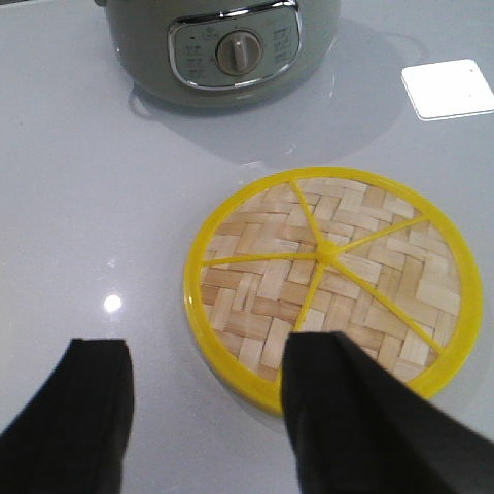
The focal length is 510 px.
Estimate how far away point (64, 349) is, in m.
0.407
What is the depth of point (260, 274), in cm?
38.4
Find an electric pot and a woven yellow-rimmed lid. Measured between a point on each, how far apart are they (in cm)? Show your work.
Electric pot: at (192, 51), depth ≈ 45.8 cm
Woven yellow-rimmed lid: at (314, 249), depth ≈ 38.2 cm
Gap in the image plane ≈ 19.8 cm
Depth gap = 45.8 - 38.2 = 7.6 cm
Distance = √(gap in the image plane² + depth gap²) = √(19.8² + 7.6²) = 21.2 cm
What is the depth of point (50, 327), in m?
0.419
